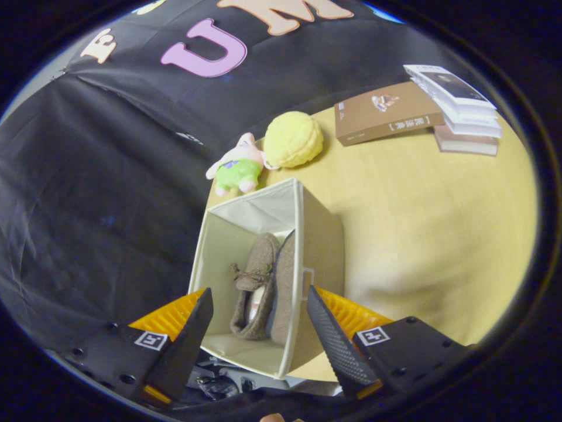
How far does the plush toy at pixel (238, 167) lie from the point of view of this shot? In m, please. 0.517 m.
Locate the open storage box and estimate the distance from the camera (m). (318, 246), 0.225 m
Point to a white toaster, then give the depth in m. I don't see a white toaster.
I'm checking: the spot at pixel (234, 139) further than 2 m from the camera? No.
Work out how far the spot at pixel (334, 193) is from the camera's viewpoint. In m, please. 0.397 m.
